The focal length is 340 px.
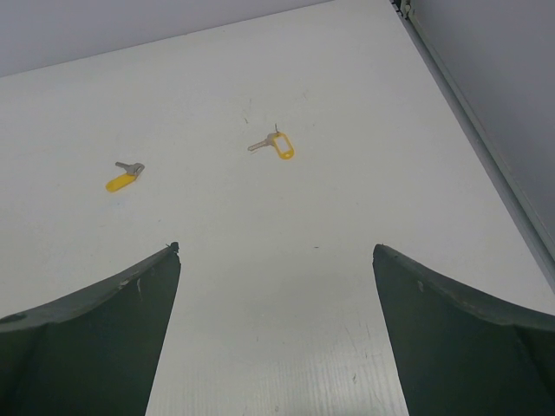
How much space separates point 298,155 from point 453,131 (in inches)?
8.14

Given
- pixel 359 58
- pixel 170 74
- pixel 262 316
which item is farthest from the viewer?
pixel 170 74

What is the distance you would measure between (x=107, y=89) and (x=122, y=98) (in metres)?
0.05

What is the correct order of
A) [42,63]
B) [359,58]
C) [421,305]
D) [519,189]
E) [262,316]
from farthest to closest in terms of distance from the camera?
[42,63], [359,58], [519,189], [262,316], [421,305]

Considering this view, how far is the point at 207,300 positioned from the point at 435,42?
1.846ft

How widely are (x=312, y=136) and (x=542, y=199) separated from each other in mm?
293

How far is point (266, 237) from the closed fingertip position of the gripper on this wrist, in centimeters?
26.2

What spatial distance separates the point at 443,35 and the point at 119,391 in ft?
2.14

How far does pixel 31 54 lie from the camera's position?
678 mm

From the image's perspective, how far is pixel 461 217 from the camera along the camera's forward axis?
38.4cm

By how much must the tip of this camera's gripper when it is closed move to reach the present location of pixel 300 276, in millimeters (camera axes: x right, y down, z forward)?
(26, 54, 230)

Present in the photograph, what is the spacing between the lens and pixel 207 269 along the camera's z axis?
40.2cm

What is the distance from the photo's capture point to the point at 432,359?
0.09 m

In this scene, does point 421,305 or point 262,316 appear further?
point 262,316

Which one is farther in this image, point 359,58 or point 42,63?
point 42,63

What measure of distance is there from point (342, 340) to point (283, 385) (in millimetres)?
72

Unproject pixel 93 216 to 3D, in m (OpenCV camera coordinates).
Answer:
(-0.260, 0.005, 0.472)

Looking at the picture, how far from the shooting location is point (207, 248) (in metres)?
0.42

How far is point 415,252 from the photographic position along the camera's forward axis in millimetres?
372

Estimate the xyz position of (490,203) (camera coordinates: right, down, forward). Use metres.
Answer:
(0.244, -0.011, 0.387)

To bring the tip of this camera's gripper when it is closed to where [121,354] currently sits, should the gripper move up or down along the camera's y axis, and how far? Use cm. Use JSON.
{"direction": "down", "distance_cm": 2.2}

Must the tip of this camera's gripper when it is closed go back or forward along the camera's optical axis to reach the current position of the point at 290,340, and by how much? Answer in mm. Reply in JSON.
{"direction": "forward", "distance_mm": 197}

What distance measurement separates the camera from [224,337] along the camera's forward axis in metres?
0.36

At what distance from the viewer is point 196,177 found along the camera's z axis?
1.569ft

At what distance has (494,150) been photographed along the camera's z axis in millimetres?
462

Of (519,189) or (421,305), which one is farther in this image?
(519,189)

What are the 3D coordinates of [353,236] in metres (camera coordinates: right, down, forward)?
(0.087, 0.027, 0.394)
